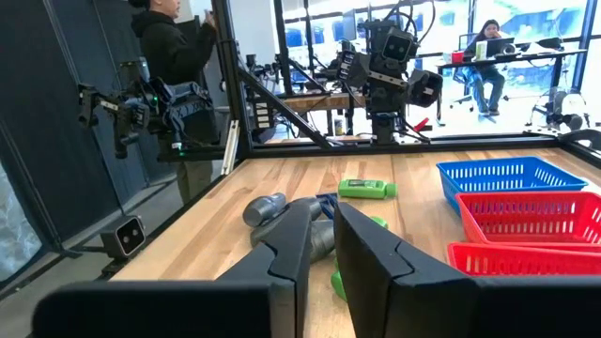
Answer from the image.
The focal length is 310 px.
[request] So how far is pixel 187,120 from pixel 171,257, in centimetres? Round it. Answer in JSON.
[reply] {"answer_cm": 59}
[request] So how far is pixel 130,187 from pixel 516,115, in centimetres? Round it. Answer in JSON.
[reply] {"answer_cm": 393}
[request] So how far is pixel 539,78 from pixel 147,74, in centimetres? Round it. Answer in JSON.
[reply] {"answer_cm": 407}
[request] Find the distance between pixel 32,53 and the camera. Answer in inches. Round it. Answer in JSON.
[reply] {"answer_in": 75}
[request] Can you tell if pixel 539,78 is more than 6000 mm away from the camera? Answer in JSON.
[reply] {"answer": false}
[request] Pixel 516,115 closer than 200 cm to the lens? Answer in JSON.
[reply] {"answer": false}
